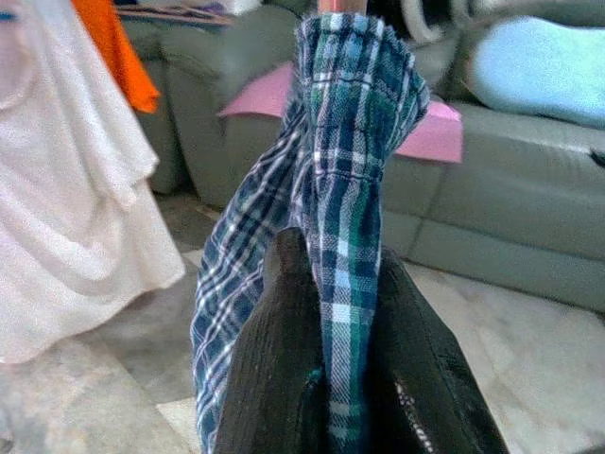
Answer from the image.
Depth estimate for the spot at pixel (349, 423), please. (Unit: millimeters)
about 56 mm

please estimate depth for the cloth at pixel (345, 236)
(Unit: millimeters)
about 63 mm

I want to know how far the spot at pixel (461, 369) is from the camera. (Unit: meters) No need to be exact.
about 0.06 m

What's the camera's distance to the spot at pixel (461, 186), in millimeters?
about 917 mm

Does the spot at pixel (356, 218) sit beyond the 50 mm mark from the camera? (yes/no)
yes

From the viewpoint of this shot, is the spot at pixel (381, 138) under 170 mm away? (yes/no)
yes

